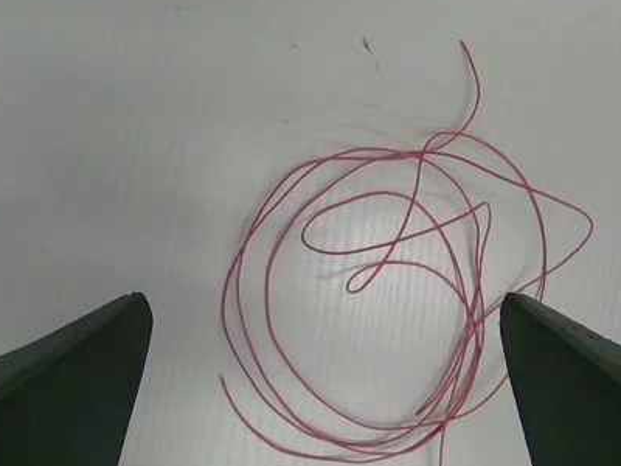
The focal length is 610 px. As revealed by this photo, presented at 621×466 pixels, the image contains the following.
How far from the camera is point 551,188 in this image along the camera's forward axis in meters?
0.30

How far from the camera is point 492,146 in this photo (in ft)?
0.96

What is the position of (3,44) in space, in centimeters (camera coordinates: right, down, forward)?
(-12.7, -7.8, 24.9)

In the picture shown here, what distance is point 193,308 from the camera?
0.879 feet

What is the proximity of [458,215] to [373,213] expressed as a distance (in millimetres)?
43

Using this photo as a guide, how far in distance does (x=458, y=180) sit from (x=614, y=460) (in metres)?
0.21

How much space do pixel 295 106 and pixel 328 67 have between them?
0.077 feet

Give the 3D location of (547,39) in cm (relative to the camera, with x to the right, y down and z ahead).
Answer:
(11.5, -9.5, 29.6)

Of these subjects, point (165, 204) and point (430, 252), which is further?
point (430, 252)

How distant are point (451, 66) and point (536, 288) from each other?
0.385 ft

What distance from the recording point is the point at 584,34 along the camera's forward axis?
299 millimetres

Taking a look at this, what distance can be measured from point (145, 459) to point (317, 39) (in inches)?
8.00

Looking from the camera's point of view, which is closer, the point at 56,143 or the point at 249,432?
the point at 56,143

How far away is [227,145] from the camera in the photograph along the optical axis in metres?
0.27

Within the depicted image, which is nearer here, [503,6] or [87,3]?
[87,3]

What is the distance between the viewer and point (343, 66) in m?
0.28

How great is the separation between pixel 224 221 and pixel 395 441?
13.4 centimetres

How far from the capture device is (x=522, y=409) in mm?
132

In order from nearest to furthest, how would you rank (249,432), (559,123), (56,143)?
(56,143), (249,432), (559,123)

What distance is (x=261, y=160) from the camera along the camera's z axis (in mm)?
271

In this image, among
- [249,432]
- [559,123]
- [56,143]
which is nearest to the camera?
[56,143]

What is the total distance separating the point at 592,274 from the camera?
305 millimetres

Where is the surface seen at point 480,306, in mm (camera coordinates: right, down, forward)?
(82, 37, 295)
